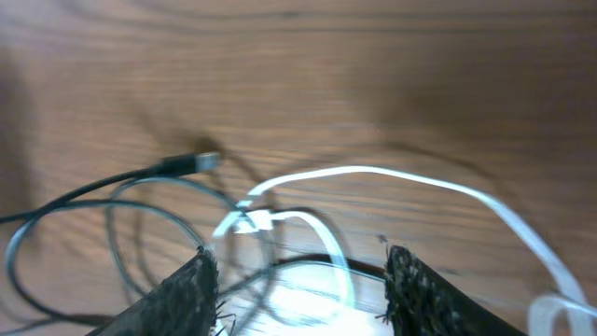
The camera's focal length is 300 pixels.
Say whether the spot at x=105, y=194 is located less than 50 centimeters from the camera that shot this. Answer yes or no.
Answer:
yes
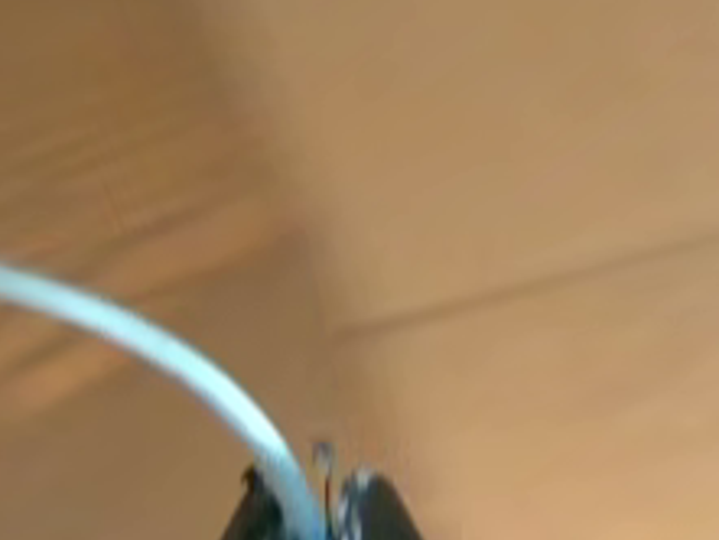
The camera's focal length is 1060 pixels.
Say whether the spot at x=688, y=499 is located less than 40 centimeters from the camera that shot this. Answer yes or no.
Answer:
no
